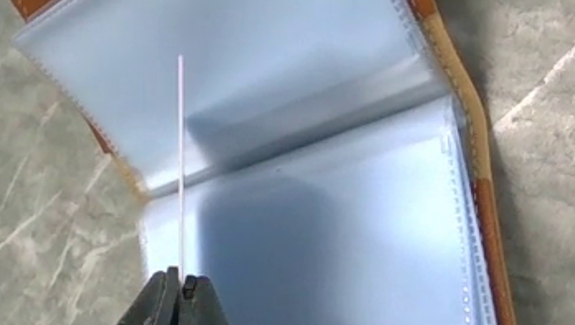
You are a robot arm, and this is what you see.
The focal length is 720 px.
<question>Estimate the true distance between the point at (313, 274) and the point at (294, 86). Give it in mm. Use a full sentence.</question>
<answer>The direct distance between the point at (313, 274) and the point at (294, 86) works out to 44 millimeters.</answer>
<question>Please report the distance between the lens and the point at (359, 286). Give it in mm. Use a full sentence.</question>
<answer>The range from the camera to the point at (359, 286) is 159 millimeters.</answer>
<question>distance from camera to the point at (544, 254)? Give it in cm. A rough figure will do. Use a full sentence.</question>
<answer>The camera sees the point at (544, 254) at a depth of 16 centimeters.</answer>
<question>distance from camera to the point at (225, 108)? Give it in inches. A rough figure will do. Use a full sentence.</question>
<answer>The point at (225, 108) has a depth from the camera of 7 inches.</answer>
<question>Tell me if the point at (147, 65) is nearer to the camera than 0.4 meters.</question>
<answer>yes</answer>
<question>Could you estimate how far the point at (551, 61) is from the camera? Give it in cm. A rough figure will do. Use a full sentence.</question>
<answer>The point at (551, 61) lies at roughly 16 centimeters from the camera.</answer>
